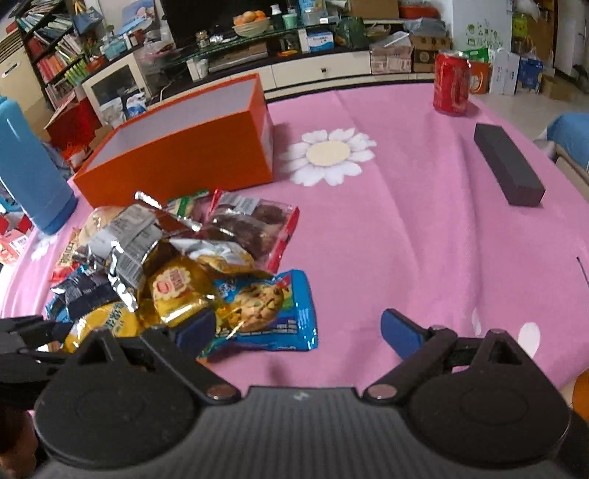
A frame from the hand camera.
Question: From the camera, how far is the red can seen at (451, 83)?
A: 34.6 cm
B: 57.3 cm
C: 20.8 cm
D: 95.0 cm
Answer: A: 34.6 cm

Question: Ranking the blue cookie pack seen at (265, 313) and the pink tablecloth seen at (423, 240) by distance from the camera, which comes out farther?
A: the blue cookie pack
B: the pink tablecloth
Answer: B: the pink tablecloth

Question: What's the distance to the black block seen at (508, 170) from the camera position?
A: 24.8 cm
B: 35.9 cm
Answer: A: 24.8 cm

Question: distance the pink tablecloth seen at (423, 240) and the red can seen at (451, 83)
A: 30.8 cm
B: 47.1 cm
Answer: A: 30.8 cm

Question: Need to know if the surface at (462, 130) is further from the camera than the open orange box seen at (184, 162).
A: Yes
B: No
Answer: A: Yes

